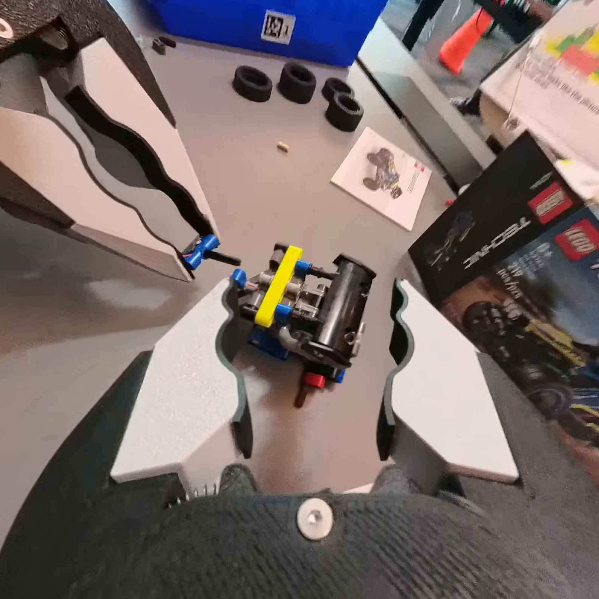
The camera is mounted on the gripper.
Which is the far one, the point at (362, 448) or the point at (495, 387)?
point at (362, 448)
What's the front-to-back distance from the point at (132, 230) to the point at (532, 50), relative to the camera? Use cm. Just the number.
15.2
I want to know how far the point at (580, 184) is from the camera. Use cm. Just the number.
18.6
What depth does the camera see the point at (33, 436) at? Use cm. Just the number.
16.0
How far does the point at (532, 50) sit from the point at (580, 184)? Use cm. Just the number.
21.9
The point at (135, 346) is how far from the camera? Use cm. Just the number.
19.5
